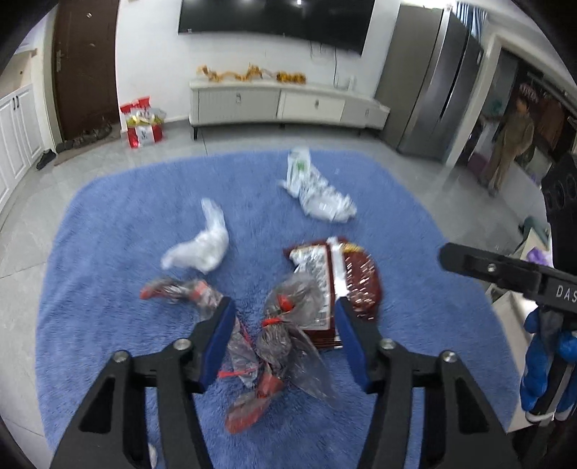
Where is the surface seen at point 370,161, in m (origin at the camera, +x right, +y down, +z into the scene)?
(0.184, -0.176, 0.429)

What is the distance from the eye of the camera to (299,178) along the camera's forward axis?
272 millimetres

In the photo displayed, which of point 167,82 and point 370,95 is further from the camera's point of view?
point 370,95

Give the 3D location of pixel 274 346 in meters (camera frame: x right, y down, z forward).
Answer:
(-0.008, 0.076, 0.152)

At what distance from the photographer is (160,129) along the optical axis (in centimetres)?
129.3

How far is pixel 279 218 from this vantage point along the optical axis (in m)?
0.273

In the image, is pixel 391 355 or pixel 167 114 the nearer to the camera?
pixel 391 355

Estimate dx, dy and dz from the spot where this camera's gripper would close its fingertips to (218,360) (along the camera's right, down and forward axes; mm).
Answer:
(-28, 15, -49)

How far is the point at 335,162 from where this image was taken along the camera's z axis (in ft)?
1.295

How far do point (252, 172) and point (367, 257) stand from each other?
21.7 cm

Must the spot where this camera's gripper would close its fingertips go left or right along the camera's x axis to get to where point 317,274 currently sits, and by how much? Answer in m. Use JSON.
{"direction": "right", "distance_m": 0.030}

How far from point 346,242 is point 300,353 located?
0.125 meters

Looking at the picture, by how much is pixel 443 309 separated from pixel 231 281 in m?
0.258

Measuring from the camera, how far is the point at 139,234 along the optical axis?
8.74 inches

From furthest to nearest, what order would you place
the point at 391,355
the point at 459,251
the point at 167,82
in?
the point at 167,82, the point at 459,251, the point at 391,355

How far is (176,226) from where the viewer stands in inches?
9.43

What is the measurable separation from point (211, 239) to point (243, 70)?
174.7 cm

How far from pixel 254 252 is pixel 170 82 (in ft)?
5.610

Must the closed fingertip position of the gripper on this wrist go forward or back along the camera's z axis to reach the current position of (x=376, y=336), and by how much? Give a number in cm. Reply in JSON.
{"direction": "back", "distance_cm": 4.6}

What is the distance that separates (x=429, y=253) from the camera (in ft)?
0.920

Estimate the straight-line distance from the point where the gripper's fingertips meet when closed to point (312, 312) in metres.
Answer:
0.056

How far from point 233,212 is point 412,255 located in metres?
0.246

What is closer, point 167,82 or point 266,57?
point 167,82

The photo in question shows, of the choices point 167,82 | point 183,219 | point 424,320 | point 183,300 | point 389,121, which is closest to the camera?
point 183,300

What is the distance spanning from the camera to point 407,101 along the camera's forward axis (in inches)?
60.69

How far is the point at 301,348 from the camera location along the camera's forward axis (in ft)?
0.507

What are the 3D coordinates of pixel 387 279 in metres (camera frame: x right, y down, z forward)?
(0.120, 0.042, 0.238)
